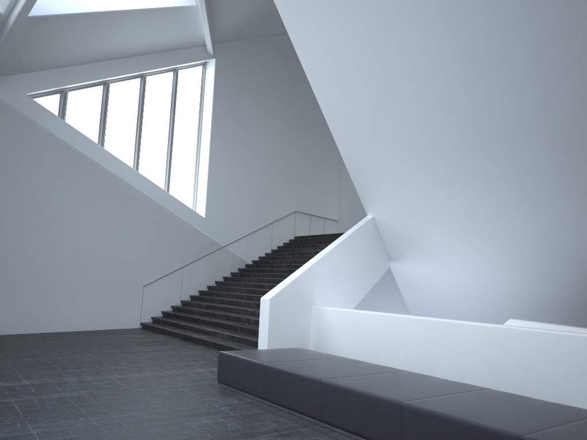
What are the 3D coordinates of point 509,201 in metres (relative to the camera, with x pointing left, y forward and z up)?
(-4.45, 10.49, 0.38)

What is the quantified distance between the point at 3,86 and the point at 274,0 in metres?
7.16

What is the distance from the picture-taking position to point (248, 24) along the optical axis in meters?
18.8

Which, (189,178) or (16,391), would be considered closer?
(16,391)

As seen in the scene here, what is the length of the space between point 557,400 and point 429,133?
566 centimetres

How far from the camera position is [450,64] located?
29.1 feet

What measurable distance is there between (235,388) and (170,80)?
13310mm

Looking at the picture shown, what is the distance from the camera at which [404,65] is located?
9.69 metres

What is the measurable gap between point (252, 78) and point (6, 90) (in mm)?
9550

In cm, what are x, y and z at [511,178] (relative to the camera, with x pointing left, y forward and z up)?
(-426, 993, 81)

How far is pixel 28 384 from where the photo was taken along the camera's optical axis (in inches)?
284

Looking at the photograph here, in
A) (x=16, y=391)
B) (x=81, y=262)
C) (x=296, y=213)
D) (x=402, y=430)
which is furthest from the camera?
(x=296, y=213)

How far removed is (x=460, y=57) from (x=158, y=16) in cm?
957

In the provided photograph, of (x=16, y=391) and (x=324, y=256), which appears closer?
(x=16, y=391)

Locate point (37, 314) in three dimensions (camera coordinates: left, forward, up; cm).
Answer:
(660, 1311, -243)

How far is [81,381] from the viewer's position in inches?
297

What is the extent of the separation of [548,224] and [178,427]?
322 inches

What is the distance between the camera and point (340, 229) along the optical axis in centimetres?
2441

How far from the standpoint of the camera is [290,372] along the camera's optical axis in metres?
5.99

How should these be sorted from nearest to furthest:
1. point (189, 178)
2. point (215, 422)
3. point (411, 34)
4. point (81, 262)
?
point (215, 422) → point (411, 34) → point (81, 262) → point (189, 178)

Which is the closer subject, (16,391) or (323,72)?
(16,391)

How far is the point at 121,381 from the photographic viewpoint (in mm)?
7705

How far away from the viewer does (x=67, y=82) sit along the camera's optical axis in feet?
45.9
